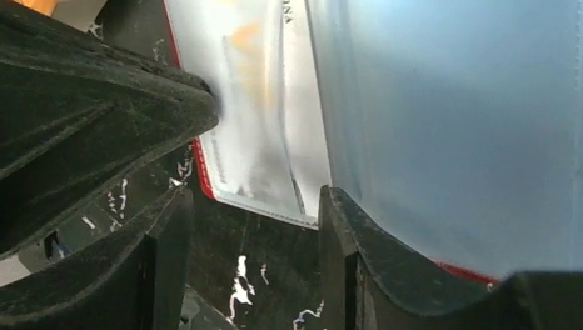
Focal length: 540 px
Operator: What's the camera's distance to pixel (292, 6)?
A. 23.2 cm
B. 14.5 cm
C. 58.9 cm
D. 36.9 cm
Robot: B
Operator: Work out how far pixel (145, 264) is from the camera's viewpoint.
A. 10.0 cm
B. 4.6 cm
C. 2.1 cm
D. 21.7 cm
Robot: A
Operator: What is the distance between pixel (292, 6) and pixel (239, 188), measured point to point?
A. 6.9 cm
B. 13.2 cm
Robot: A
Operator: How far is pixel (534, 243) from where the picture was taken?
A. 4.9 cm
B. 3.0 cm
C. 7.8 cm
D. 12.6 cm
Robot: D
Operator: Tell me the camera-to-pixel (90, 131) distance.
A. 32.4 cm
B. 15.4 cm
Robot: B
